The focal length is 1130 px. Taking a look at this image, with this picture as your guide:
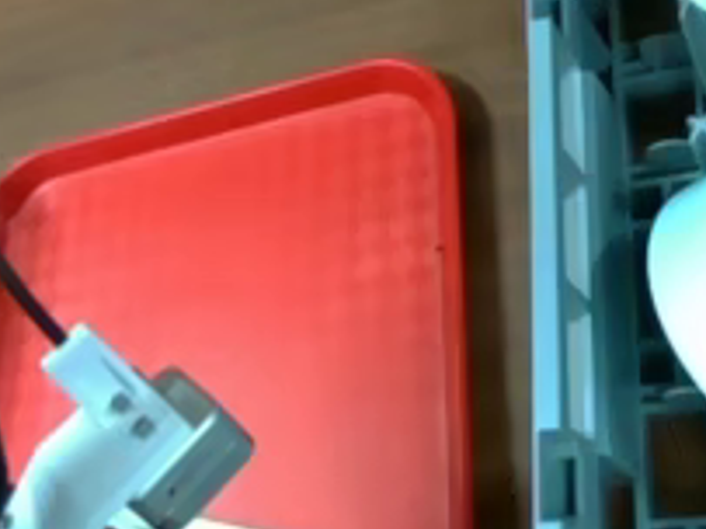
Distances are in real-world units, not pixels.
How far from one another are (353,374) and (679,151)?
178 millimetres

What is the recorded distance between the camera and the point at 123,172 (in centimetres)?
64.0

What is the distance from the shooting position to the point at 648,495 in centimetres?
43.3

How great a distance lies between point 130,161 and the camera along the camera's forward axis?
0.64 m

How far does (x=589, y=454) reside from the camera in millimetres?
388

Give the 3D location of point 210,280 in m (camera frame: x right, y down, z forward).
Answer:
(-0.071, 0.007, 0.584)

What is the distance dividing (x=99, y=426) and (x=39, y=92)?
40.1cm

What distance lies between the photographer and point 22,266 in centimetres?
64.9

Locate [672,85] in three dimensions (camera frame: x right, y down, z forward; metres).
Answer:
(0.142, -0.079, 0.486)

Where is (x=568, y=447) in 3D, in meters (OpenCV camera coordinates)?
(0.072, 0.060, 0.374)

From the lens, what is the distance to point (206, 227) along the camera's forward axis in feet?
1.96

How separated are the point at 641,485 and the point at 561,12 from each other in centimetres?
18.9

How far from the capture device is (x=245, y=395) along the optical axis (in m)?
0.55

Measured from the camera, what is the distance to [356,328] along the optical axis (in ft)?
1.75

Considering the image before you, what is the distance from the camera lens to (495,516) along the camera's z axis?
0.47m

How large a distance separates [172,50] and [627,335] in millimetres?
343
